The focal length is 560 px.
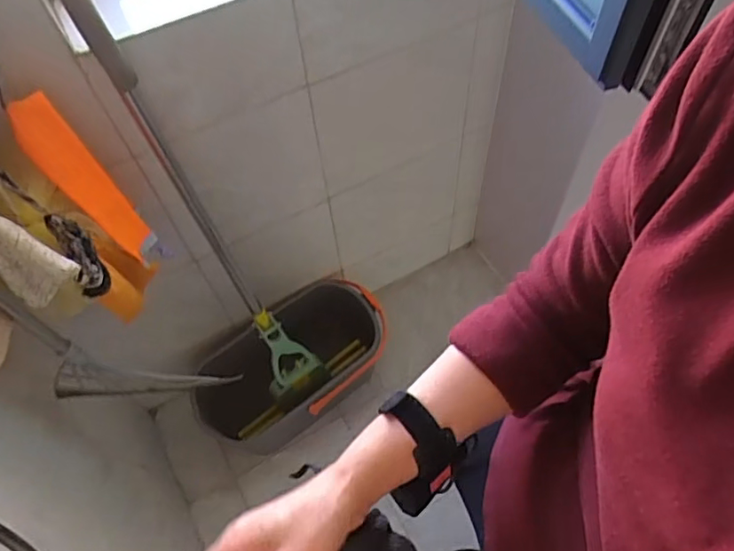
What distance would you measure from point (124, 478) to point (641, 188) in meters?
1.00

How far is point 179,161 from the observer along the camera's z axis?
87.6cm

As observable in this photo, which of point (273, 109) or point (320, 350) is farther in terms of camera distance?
point (320, 350)

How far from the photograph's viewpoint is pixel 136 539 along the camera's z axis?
93.7 centimetres

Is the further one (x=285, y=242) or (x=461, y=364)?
(x=285, y=242)

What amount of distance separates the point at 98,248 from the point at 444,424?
566 mm

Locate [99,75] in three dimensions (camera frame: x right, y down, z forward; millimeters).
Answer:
(-344, -258, 737)

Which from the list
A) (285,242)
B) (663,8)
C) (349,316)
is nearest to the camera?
(663,8)

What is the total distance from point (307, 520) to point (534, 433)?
0.702 feet

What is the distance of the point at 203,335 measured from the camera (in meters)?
1.31

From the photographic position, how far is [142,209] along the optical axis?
0.99 meters

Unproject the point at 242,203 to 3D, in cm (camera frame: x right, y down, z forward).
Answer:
(-22.2, -13.0, 101.4)

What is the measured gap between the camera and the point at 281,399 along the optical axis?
4.130 ft

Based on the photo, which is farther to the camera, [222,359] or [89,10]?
[222,359]

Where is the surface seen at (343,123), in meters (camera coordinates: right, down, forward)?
(-0.042, -0.276, 1.026)

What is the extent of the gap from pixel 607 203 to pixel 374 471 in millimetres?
236

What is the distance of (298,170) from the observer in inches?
41.30

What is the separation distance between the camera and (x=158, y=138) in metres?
0.82

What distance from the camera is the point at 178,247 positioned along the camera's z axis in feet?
3.48

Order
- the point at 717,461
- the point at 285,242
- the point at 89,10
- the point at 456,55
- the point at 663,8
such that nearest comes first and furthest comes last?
1. the point at 717,461
2. the point at 663,8
3. the point at 89,10
4. the point at 456,55
5. the point at 285,242

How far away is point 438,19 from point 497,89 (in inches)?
10.62

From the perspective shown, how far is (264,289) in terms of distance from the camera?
4.167 ft

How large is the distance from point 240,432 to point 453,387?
0.91 metres
